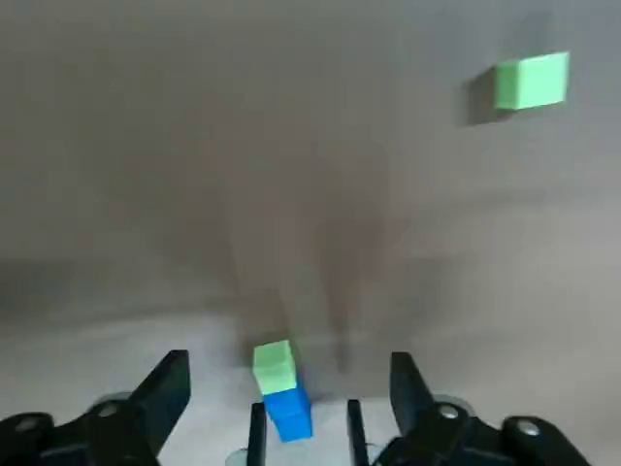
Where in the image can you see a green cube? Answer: (530, 81)
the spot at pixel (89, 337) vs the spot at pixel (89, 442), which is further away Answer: spot at pixel (89, 337)
